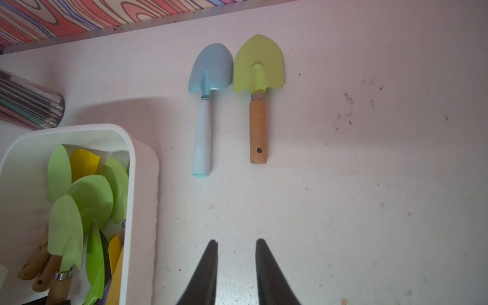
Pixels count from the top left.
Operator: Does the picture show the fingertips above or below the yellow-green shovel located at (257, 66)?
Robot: The fingertips appear below the yellow-green shovel located at (257, 66) in the picture.
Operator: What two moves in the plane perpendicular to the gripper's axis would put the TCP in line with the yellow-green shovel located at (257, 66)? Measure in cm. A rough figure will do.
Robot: In gripper coordinates, pointing the fingers straight at the yellow-green shovel located at (257, 66) calls for a shift of 3 centimeters right and 8 centimeters up.
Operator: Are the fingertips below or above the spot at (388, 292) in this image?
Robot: The fingertips appear above the spot at (388, 292) in the image.
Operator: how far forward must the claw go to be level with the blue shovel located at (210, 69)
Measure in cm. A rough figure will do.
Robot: The blue shovel located at (210, 69) is 22 centimeters ahead.
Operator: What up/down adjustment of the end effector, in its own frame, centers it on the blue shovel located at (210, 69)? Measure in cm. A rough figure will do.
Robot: The up/down move of the end effector in its own frame that lines it up with the blue shovel located at (210, 69) is 8 centimeters up.
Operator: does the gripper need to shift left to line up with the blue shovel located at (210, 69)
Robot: Yes.
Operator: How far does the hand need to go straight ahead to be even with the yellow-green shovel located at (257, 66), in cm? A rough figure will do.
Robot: Around 21 centimeters forward.
